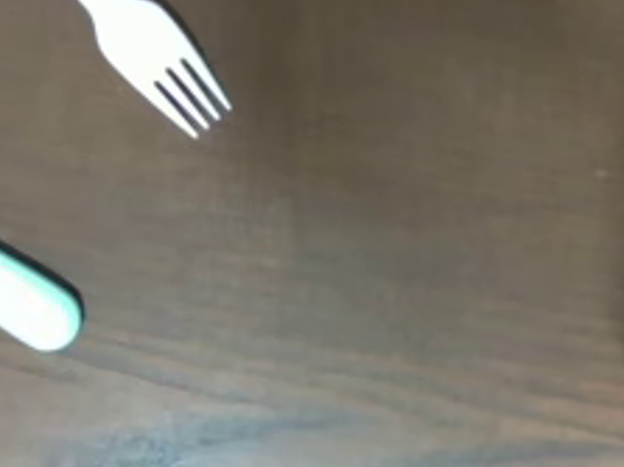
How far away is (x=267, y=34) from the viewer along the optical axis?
330mm

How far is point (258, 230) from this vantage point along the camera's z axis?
0.33 meters

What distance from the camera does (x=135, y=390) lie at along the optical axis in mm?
322

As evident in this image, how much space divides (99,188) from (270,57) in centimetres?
7.6

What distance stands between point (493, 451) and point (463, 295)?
58 mm

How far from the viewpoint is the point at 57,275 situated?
324 mm

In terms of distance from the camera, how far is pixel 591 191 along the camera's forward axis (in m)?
0.33

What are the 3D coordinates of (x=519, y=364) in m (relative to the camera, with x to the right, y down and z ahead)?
(0.075, 0.048, 0.325)

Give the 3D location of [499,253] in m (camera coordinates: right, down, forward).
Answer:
(0.068, 0.007, 0.328)

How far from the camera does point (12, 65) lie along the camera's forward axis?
12.89 inches

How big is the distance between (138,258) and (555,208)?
0.15m

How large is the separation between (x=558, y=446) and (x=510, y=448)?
18 mm

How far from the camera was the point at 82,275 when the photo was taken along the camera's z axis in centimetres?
32.4

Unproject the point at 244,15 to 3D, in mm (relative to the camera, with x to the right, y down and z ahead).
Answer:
(-24, -78, 330)

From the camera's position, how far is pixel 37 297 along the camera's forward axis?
0.32 metres

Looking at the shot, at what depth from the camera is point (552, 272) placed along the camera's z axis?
32.8 centimetres

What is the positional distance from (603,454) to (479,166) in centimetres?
11.5

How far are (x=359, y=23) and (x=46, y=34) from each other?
0.364 ft
